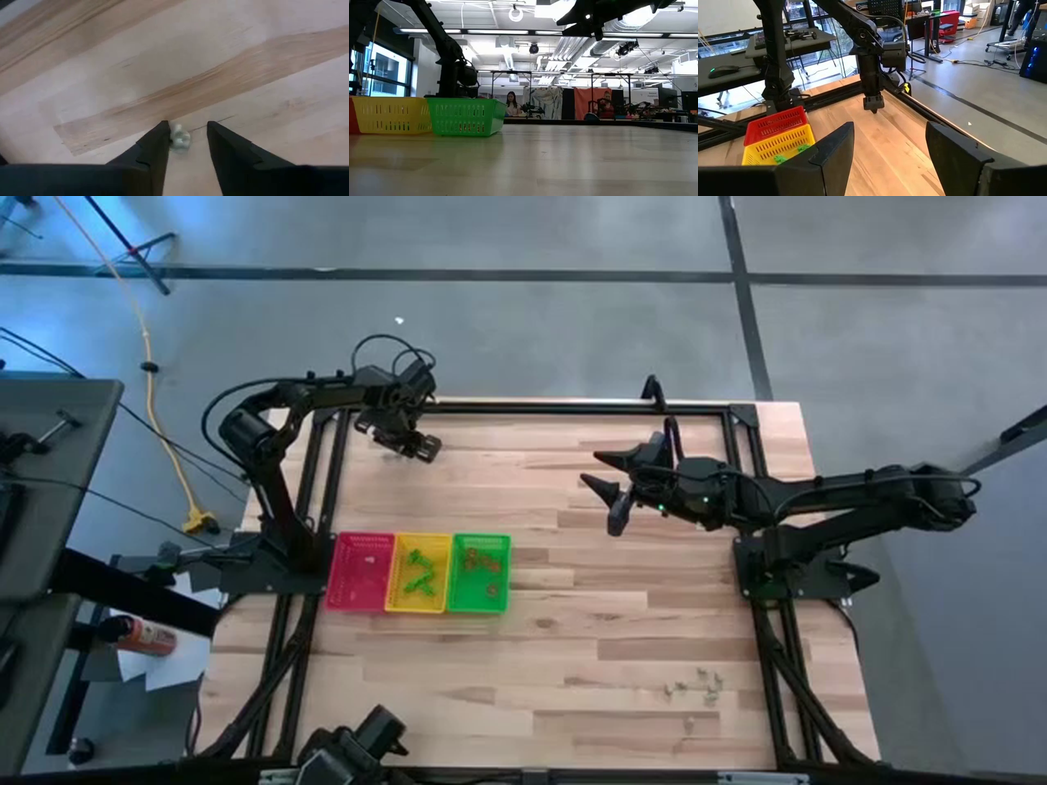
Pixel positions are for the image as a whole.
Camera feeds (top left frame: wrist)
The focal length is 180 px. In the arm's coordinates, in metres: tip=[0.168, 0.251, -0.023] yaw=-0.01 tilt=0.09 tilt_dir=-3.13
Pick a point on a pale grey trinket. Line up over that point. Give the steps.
Pale grey trinket: at (179, 137)
Where the gripper would land: (192, 130)
Error right in the picture ≈ -0.007 m
Error up in the picture ≈ 0.003 m
Picture right, in the arm's axes = (cos(yaw), sin(yaw)) = (cos(-0.01), sin(-0.01)) = (1.000, -0.010)
Picture up, in the arm's axes = (-sin(yaw), cos(yaw)) = (0.010, 1.000)
Move = error right × picture right + error up × picture up = -0.007 × (1.000, -0.010) + 0.003 × (0.010, 1.000) = (-0.007, 0.003) m
Target = tip + move = (0.168, 0.251) + (-0.007, 0.003) = (0.161, 0.254) m
Length of the move = √((-0.007)² + 0.003²) = 0.008 m
Already lined up (within 0.02 m)? 0.008 < 0.02, so yes
